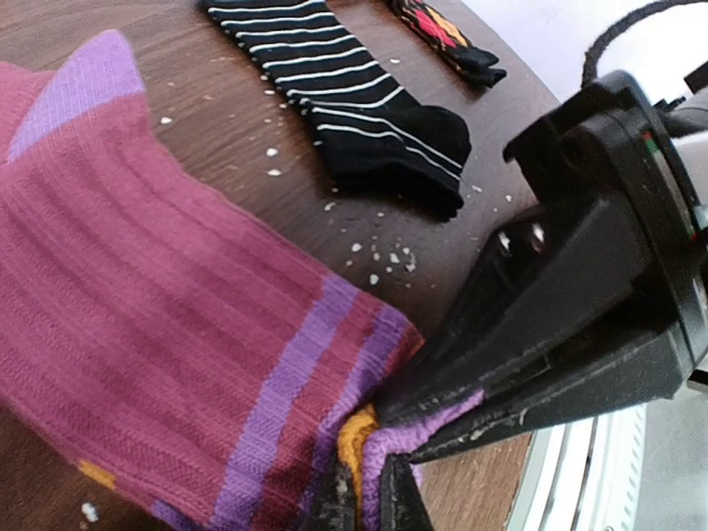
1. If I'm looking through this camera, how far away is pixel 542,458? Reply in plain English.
About 14.6 centimeters.
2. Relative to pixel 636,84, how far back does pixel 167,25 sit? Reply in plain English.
Depth difference is 5.9 centimeters.
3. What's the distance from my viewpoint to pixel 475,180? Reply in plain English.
20.2 centimeters, roughly.
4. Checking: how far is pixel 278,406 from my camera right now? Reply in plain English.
Pixel 278,406 sits about 8.9 centimeters away.
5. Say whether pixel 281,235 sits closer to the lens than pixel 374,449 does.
No.
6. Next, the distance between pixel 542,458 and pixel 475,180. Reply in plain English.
15.2 centimeters or so.
